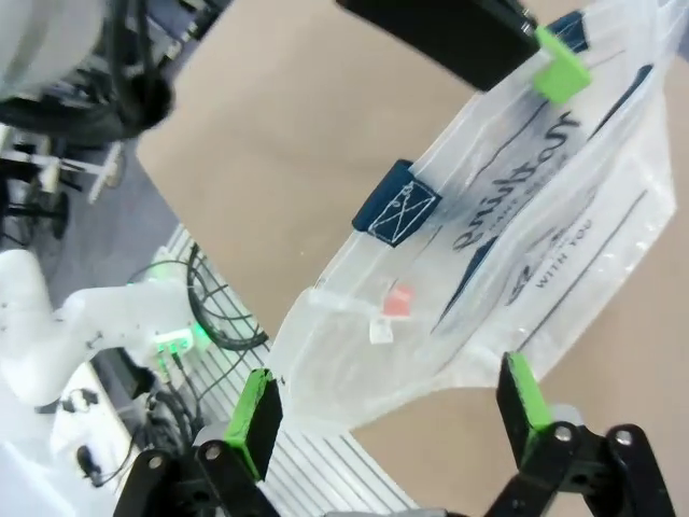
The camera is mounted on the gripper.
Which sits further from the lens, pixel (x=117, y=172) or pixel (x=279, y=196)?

pixel (x=117, y=172)

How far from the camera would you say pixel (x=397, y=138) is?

0.426m

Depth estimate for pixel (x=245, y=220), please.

0.499m

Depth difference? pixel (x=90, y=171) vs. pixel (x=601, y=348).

1.717m

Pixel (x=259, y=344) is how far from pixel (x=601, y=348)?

0.558m

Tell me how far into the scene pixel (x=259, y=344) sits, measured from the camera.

0.698m

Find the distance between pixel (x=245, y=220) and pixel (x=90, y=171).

2.222m

